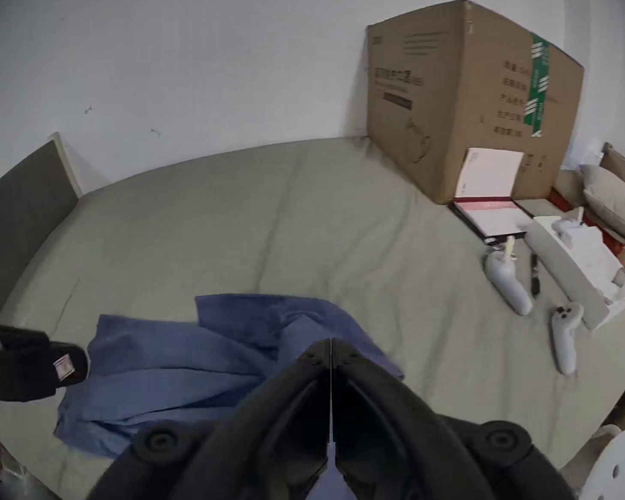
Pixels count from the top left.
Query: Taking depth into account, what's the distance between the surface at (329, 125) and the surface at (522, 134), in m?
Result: 0.745 m.
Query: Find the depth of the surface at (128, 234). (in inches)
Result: 21.4 in.
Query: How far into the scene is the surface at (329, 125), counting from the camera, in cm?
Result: 94.7 cm.
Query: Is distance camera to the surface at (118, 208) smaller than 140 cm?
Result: Yes.
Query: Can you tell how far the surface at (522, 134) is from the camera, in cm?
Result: 41.5 cm.
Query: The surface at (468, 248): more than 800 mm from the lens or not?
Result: No.
